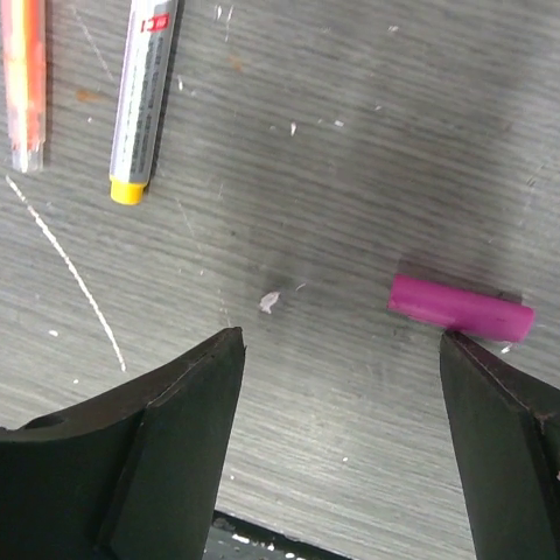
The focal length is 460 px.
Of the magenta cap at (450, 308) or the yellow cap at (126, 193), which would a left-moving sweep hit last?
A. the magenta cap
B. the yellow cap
B

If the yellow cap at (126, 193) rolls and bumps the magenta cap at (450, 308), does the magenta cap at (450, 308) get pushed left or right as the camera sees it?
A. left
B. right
B

